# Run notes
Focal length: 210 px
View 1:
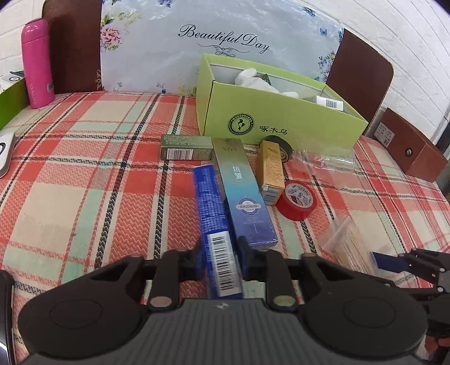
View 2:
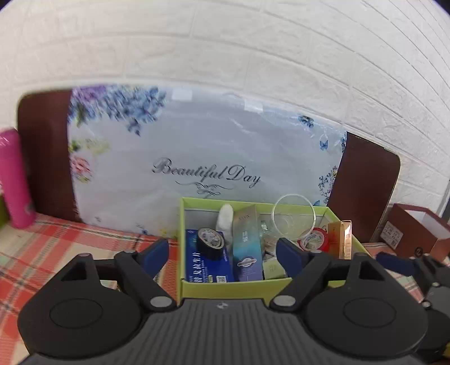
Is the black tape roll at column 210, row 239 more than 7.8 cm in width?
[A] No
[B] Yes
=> A
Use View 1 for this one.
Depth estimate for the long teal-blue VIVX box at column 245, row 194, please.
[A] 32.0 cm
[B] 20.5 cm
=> B
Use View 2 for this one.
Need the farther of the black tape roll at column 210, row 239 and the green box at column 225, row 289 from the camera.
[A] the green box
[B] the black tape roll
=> B
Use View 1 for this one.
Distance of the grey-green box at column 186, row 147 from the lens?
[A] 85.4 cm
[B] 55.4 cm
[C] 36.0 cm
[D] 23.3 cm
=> D
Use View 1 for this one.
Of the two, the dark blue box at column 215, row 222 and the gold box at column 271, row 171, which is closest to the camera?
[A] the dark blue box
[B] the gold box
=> A
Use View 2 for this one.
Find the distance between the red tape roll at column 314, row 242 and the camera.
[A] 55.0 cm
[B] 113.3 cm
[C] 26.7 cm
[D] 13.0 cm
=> C
